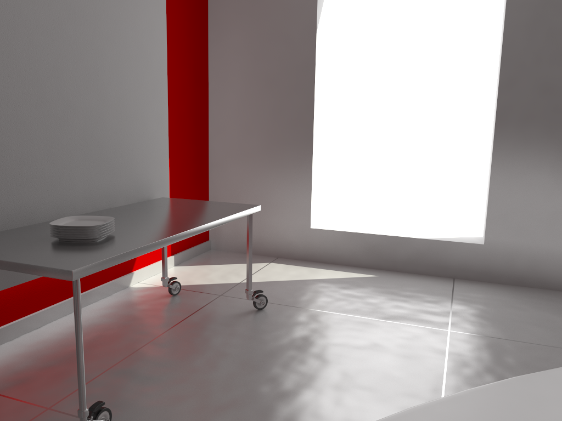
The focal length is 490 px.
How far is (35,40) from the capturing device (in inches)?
89.4

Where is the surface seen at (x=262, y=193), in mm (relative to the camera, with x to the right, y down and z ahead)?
(-164, -150, 4353)

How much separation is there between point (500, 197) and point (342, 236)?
1269 millimetres

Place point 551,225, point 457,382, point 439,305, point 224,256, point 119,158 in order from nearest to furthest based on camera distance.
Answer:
point 457,382 < point 119,158 < point 439,305 < point 551,225 < point 224,256

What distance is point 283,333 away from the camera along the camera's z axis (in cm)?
277

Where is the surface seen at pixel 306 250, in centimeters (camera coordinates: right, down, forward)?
(22, 35, 428)

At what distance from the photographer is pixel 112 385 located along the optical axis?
217 centimetres

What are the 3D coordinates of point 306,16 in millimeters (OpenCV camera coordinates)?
(209, -1586, 3979)

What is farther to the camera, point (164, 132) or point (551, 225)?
point (551, 225)

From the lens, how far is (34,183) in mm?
2326

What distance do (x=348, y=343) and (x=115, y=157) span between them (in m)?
1.70

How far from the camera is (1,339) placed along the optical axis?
2549 mm

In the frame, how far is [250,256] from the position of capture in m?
3.01

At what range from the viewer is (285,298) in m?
3.34

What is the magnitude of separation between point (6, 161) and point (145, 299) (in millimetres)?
1393

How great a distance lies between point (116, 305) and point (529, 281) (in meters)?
2.99

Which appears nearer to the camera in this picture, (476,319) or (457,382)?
(457,382)

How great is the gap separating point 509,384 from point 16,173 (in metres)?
2.27

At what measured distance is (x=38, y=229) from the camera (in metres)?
2.17

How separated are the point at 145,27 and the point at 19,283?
169cm

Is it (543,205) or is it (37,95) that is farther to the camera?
(543,205)

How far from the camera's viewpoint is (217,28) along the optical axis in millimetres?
4275

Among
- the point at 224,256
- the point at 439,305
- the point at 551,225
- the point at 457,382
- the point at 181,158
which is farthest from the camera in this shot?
the point at 224,256
